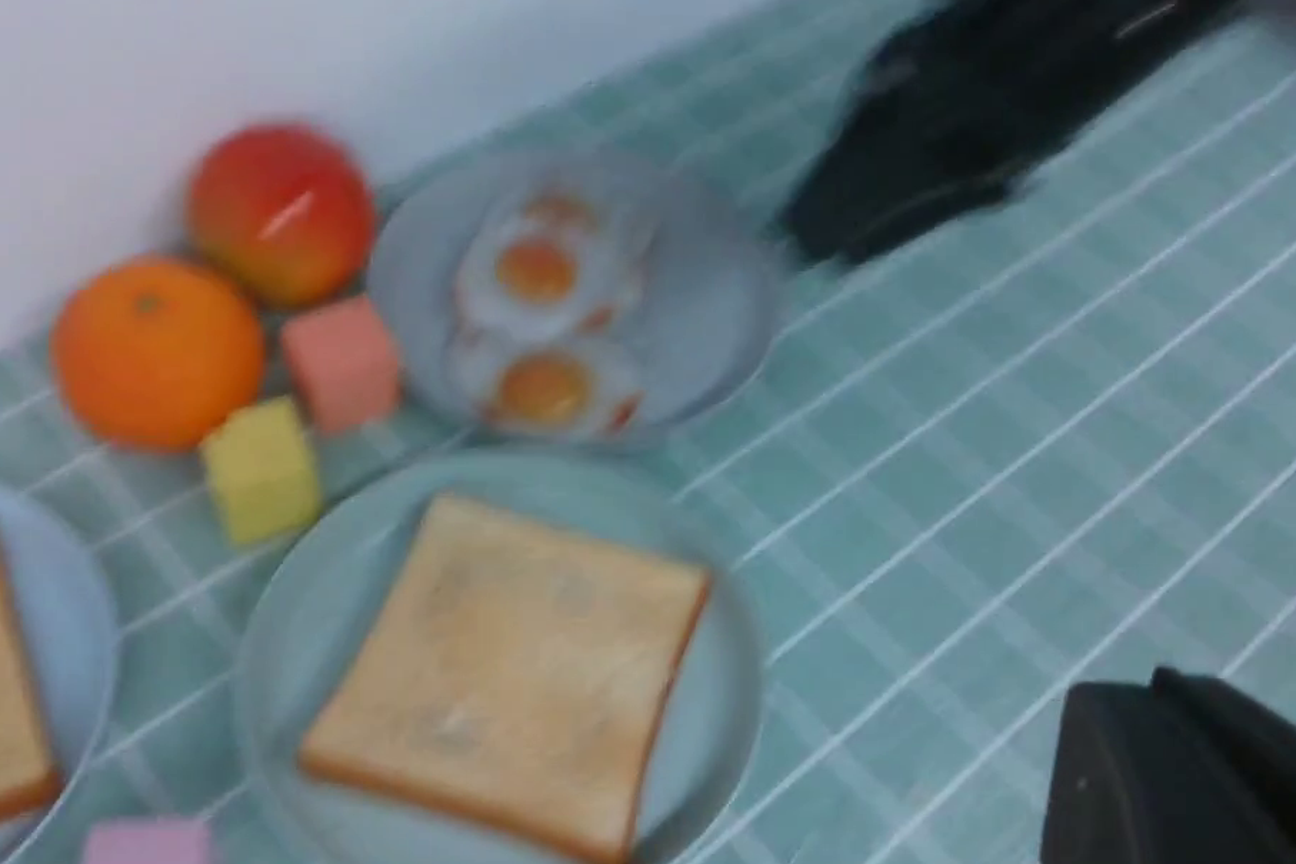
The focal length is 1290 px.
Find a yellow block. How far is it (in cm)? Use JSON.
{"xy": [259, 454], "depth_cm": 49.1}
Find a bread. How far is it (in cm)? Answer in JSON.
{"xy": [487, 721], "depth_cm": 44.7}
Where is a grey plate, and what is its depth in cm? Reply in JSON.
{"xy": [425, 861], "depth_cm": 43.0}
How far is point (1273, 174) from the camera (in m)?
0.718
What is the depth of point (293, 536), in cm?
51.0
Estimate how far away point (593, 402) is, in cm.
55.8
